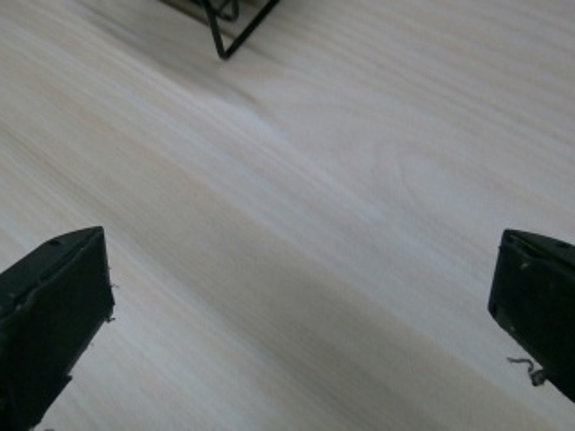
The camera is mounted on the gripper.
- depth of the point at (318, 81): 217 millimetres
- the point at (31, 223) distance from viewpoint: 198 millimetres
- estimated 3D distance, the point at (155, 76) to the point at (54, 31): 82 millimetres
- the point at (31, 223) → the point at (36, 189) length: 20 millimetres
- viewer distance to the point at (121, 56): 230 millimetres
- farther-by the point at (54, 31) vs the point at (36, 189): 35 millimetres
